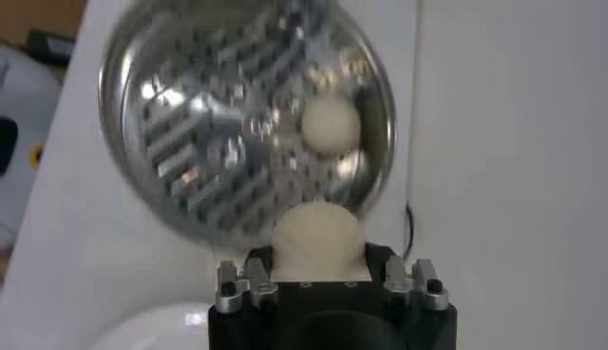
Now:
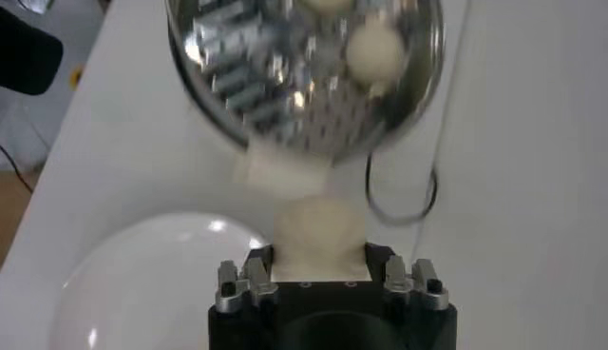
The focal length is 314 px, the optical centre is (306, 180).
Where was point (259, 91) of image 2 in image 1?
[220, 183]
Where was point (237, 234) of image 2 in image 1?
hidden
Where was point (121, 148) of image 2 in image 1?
[86, 250]
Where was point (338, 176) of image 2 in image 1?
hidden
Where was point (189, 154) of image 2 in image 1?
[159, 242]
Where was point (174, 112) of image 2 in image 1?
[138, 202]
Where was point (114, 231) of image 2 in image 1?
[89, 340]
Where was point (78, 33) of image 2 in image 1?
[33, 111]
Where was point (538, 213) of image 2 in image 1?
[515, 231]
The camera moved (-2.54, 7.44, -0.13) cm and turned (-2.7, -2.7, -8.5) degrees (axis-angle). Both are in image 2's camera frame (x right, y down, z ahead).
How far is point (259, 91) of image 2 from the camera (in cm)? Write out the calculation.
Match in image 1: (220, 183)
Lens distortion: small
With the camera's turn undone = (220, 183) rotated by (2.7, 2.7, 8.5) degrees = (237, 157)
Disparity in y = 157 - 91 = 66 px
Pixels from centre = 157 - 180 = -23 px
Depth = (focal length · move down - pixels from centre · move ahead) / disparity = (314 · 7.44 - (-23) · (-0.13)) / 66 = (2336.16 - 2.99) / 66 = 2333.17 / 66 = 35.4 cm
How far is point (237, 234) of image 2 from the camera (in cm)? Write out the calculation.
Match in image 1: hidden, so can't triangulate
Estimated depth ≈ 45.4 cm
